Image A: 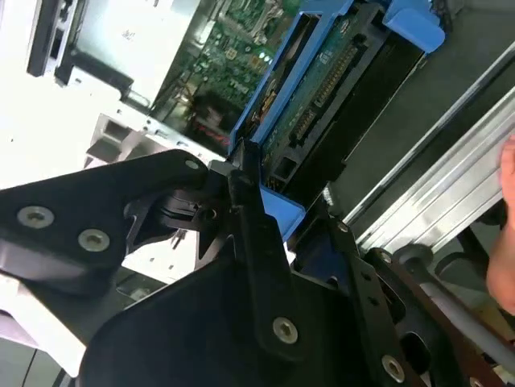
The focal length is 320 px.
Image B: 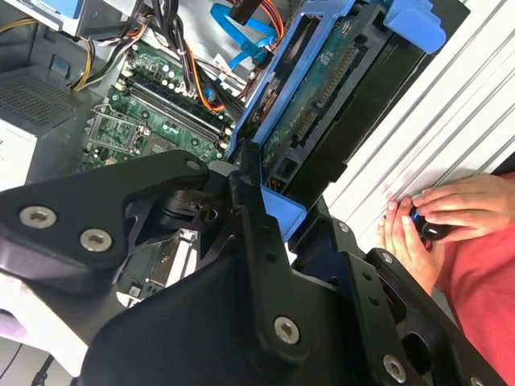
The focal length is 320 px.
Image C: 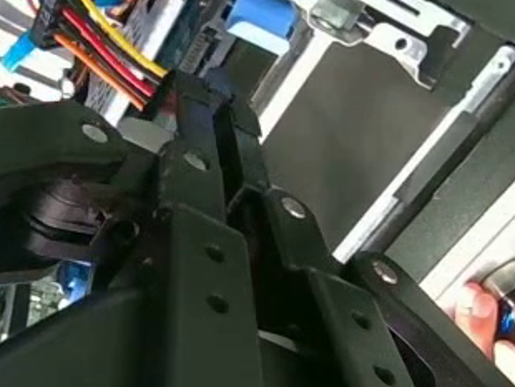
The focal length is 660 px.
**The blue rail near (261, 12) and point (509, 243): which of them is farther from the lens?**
Point (509, 243).

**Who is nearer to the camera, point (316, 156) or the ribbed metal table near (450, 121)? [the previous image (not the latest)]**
Point (316, 156).

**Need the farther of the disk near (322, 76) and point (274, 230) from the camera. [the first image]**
The disk near (322, 76).

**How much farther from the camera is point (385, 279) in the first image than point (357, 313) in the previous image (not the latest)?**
0.032 metres.

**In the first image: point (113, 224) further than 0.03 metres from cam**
Yes.

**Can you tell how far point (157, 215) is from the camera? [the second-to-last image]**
0.103 metres.

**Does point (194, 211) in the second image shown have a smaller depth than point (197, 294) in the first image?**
No.

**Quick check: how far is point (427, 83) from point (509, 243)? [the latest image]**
0.310 metres.

